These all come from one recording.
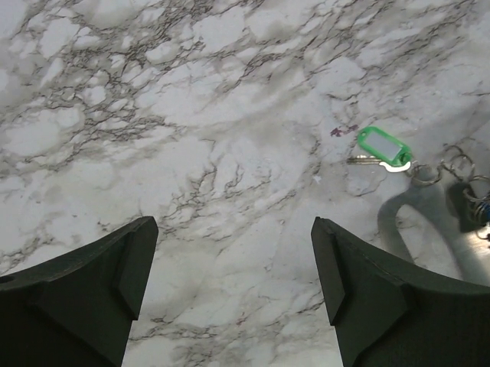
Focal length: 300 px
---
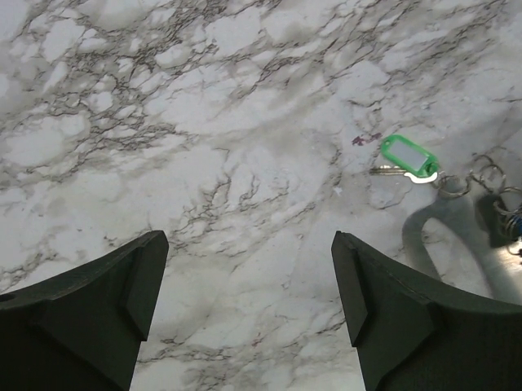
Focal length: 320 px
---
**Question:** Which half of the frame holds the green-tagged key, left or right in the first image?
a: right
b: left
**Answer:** a

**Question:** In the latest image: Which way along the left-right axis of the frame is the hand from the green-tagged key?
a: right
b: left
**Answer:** b

